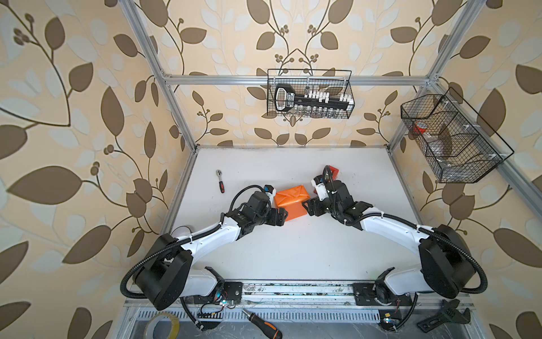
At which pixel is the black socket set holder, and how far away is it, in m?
(285, 97), 0.852 m
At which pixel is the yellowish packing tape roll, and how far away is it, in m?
(148, 333), 0.652 m
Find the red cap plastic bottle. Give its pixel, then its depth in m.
(437, 145), 0.803 m
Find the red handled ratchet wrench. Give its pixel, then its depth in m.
(219, 173), 1.088 m
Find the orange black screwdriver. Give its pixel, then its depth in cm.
(266, 328), 67.2 cm
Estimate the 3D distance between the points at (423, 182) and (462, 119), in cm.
36.4
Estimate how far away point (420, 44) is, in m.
0.83
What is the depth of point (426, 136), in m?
0.84
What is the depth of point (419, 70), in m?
0.91
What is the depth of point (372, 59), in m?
0.88
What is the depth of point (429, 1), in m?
0.73
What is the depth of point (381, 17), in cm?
76.1
